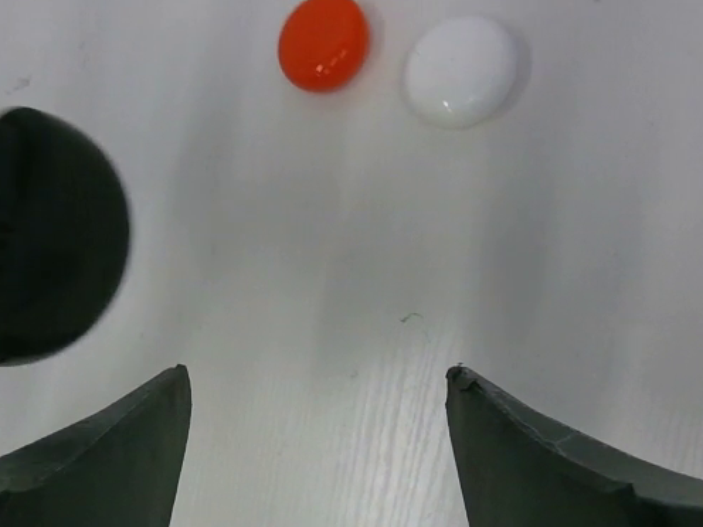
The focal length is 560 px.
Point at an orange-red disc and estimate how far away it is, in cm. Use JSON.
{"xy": [322, 47], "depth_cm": 27.2}
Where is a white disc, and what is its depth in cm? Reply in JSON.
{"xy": [461, 65], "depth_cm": 24.0}
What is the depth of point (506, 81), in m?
0.235
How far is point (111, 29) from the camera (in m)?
0.369
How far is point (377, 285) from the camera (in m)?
0.265
